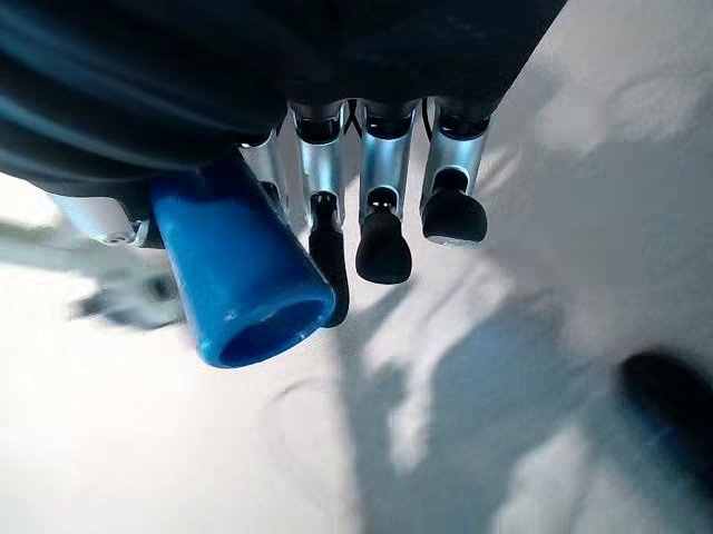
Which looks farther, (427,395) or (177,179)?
(427,395)

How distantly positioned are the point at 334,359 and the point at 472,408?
165 millimetres

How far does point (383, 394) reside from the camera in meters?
0.409

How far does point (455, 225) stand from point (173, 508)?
1.670 ft

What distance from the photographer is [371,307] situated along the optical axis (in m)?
0.430

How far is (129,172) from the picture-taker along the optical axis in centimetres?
6.5

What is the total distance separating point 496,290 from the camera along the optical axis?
377 millimetres

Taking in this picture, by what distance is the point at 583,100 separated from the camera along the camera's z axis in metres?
0.359

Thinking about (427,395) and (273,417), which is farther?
(273,417)

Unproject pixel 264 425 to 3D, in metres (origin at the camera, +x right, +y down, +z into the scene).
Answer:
(-0.096, 0.183, 0.450)

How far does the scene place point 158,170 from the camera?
0.067m

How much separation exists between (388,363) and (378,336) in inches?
1.31

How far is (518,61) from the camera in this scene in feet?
0.248

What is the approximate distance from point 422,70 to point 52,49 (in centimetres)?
6.0

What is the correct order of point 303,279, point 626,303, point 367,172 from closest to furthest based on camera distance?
point 303,279
point 367,172
point 626,303

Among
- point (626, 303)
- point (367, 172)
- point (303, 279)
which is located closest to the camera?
point (303, 279)

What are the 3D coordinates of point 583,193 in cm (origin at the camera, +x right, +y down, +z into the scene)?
(24.5, -9.1, 35.4)

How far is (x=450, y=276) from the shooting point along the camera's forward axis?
0.399m

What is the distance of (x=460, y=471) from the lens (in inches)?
14.42

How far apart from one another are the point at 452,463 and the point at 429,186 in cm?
33.9

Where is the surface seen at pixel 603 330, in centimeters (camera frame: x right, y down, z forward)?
(25.1, 4.6, 33.5)

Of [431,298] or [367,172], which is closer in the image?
[367,172]

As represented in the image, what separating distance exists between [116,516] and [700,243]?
28.14 inches
